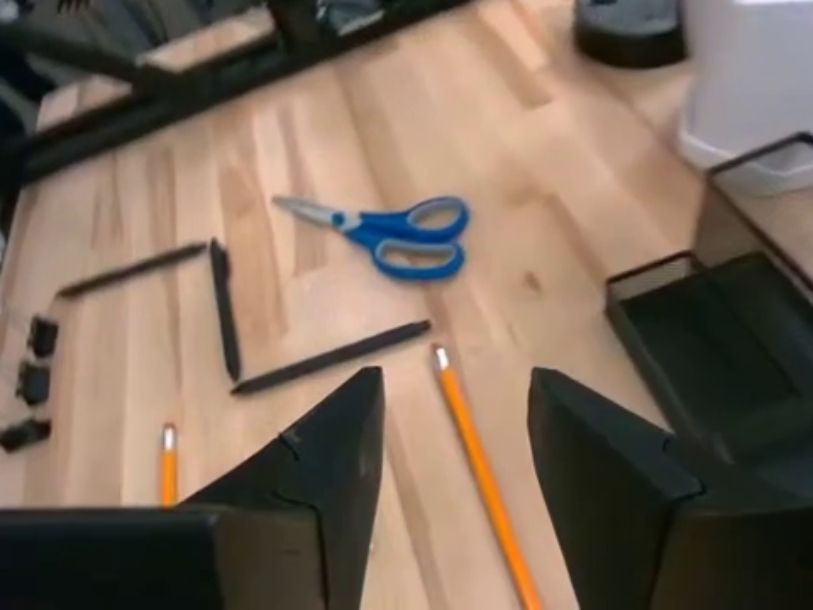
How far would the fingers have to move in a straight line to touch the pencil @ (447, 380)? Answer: 23.7 cm
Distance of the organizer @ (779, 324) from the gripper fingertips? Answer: 26.8 cm
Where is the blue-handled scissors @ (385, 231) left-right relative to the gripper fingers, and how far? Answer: 3.3 cm to the left
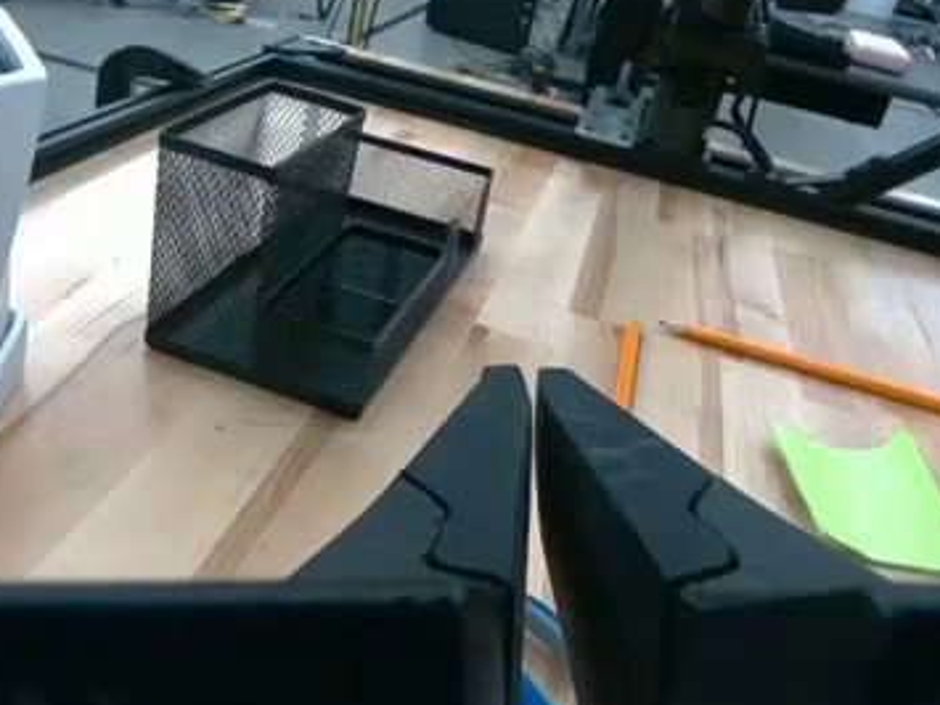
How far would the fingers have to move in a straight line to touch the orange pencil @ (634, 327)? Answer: 37.1 cm
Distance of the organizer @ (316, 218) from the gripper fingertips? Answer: 34.2 cm
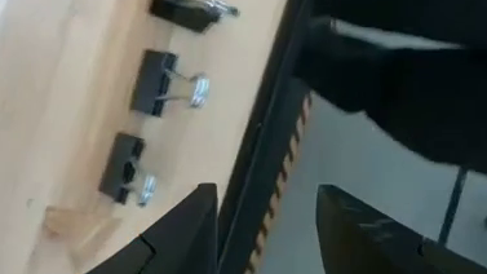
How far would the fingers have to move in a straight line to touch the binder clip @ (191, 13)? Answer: 14.1 cm
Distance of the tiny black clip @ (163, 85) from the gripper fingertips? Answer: 11.9 cm
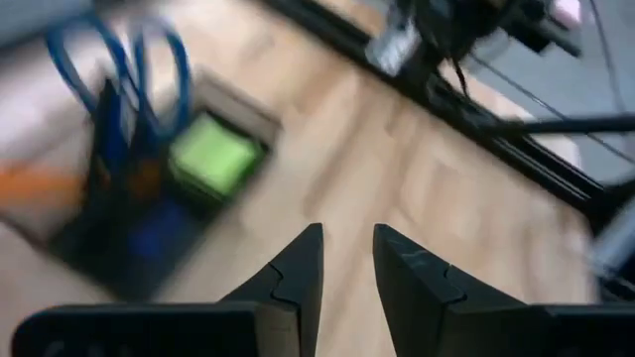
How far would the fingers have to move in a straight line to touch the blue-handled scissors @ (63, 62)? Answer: 21.0 cm
